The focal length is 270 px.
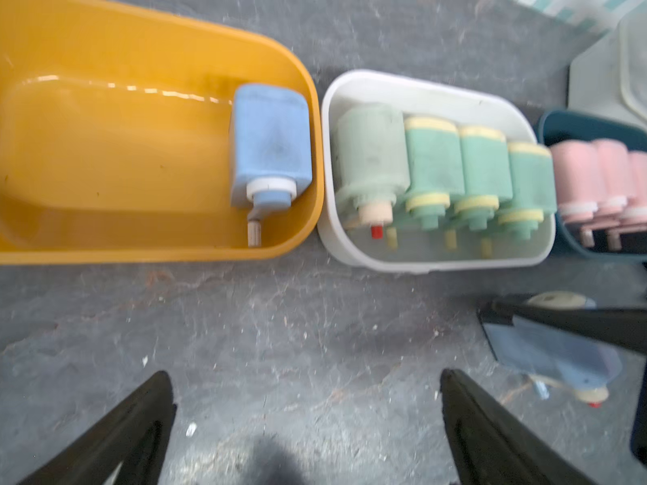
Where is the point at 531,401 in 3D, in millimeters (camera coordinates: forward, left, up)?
(321, -228, -164)

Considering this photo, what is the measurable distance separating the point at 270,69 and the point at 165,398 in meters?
0.224

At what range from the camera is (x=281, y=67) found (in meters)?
0.215

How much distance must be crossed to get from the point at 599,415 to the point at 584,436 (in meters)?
0.038

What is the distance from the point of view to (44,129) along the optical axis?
19.0cm

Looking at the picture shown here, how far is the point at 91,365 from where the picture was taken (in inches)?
7.21

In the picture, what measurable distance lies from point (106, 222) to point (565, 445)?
1.661 feet

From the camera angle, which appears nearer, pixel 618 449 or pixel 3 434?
pixel 3 434

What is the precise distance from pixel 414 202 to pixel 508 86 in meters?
0.324

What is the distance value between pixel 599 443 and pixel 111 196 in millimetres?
568

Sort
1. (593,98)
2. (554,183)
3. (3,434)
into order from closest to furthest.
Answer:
(3,434) < (554,183) < (593,98)

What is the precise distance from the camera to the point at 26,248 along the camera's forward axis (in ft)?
0.579

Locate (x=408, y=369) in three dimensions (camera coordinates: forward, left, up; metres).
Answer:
(0.274, -0.081, -0.115)

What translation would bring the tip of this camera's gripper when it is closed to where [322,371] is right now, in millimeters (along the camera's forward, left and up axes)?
(147, -5, -58)

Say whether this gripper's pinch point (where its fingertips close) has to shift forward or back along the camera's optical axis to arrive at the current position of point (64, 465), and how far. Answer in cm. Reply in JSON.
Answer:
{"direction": "back", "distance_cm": 3.9}

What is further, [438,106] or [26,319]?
[438,106]

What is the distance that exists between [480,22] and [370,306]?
440 millimetres

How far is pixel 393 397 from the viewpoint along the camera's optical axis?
0.263 m

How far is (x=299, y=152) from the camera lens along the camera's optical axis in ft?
0.596

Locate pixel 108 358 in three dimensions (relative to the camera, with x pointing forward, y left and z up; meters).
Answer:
(0.187, 0.157, -0.079)

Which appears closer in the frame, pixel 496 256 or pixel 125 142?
pixel 125 142

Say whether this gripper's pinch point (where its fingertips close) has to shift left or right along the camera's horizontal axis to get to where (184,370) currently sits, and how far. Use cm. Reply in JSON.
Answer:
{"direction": "left", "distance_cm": 10.0}

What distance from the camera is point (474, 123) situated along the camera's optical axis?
0.314 m

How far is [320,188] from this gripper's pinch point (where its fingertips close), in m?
0.135

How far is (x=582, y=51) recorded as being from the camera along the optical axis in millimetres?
507

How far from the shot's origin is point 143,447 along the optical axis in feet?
0.269

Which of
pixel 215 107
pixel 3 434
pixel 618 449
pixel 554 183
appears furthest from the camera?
pixel 618 449
